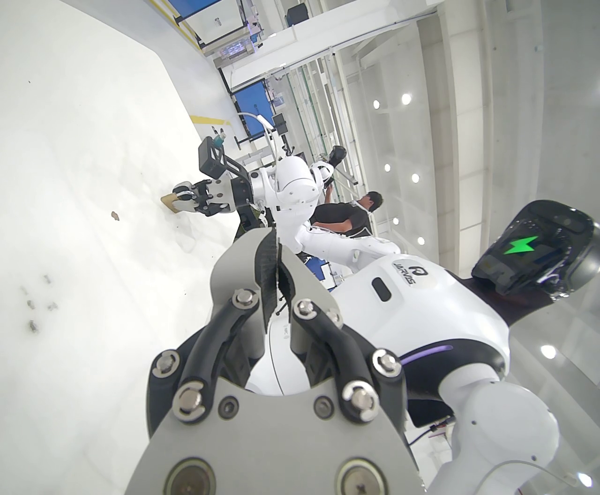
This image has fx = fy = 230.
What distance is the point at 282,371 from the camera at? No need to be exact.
0.46 meters.
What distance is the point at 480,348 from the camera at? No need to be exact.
0.34 meters.
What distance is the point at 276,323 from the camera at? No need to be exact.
0.54 meters.
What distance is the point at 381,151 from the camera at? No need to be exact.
5.35 meters.
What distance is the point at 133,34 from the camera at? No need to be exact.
1.89 meters.
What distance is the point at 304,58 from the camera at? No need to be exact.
4.10 meters.
